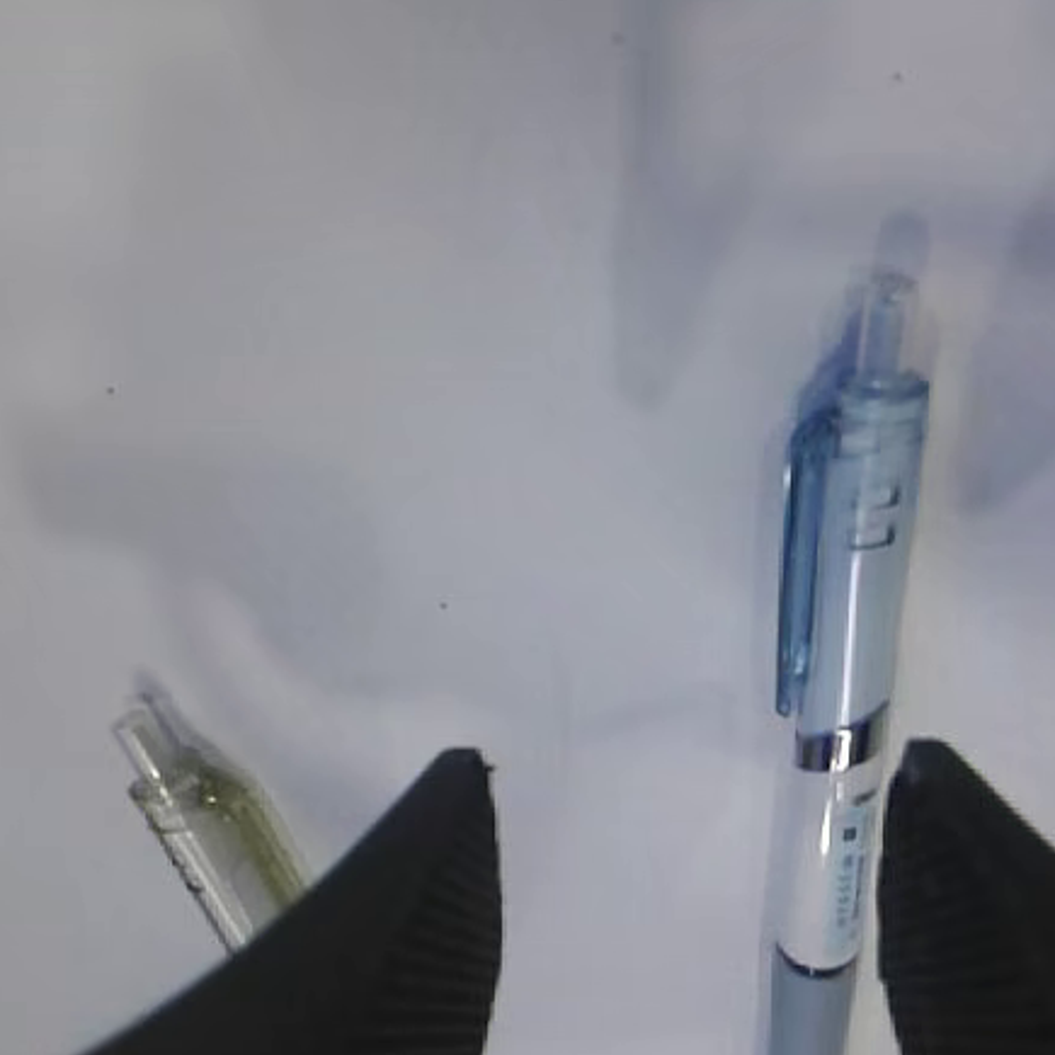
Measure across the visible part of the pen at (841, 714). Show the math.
Physical size ≈ 1.4 cm
Edges: (777, 707), (883, 720)
Size in pixels = √((883 − 777)² + (720 − 707)²) = 107 px
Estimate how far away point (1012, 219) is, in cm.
12.9
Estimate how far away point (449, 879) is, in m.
0.098
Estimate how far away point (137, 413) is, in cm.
17.6
